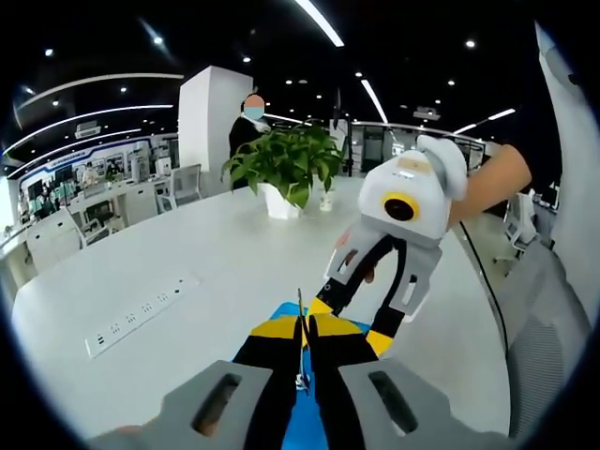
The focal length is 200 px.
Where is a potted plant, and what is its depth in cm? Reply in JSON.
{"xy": [279, 163], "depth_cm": 55.2}
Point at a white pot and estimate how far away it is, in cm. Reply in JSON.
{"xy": [279, 208], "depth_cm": 67.6}
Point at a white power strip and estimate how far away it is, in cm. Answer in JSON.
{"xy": [159, 305], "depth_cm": 26.7}
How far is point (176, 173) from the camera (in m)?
1.916
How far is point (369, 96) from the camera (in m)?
3.871
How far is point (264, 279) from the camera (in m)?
0.369
